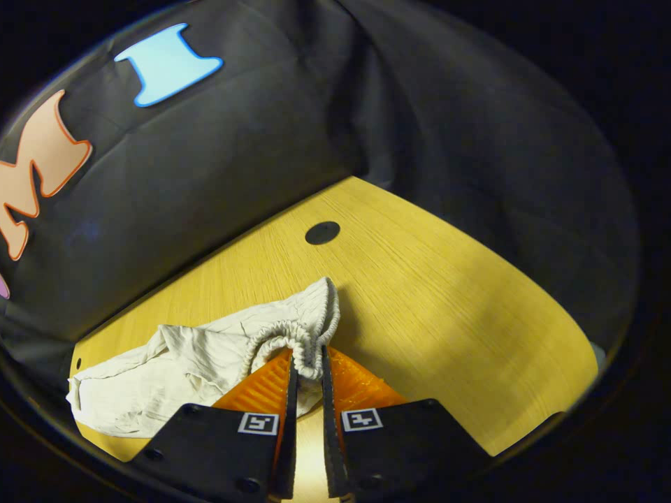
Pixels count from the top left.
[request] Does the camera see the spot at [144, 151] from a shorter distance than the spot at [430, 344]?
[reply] no
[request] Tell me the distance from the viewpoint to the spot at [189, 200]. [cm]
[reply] 29.7 centimetres
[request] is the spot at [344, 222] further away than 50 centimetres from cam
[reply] no
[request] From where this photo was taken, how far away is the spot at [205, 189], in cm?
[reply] 30.1 centimetres
